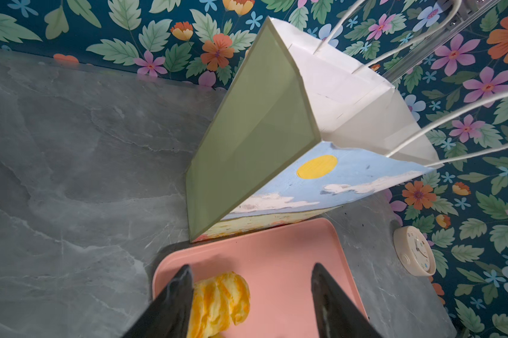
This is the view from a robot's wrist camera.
**is the robot's hand on the left or right of the striped braided bun in this shot?**
right

**Would the fingertips go beyond being level with the pink tray at <277, 252> if the gripper moved 0.4 m the way it points? Return a boolean.**
true

**Along the image's horizontal axis, which side of the jaws does the pink tray at <277, 252> fall on?**
right

**To end up at the paper bag at <258, 128>, does the pink tray at <277, 252> have to move farther from the camera or closer to it?**
closer

